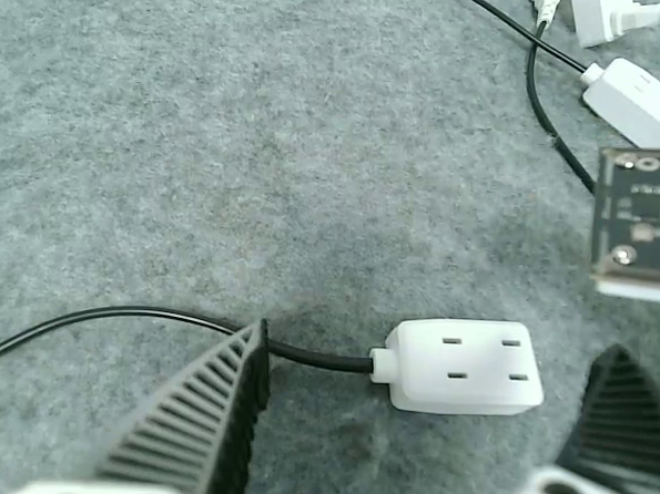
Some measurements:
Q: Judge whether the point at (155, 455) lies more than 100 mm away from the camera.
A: No
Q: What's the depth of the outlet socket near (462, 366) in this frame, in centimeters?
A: The distance between the lens and the outlet socket near (462, 366) is 16.9 cm.
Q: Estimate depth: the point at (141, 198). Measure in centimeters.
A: The depth of the point at (141, 198) is 19.6 cm.
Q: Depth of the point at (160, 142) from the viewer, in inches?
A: Measured from the camera, the point at (160, 142) is 8.3 in away.
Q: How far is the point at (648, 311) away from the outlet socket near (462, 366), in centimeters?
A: The straight-line distance between the point at (648, 311) and the outlet socket near (462, 366) is 10.6 cm.
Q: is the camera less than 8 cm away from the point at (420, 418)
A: No
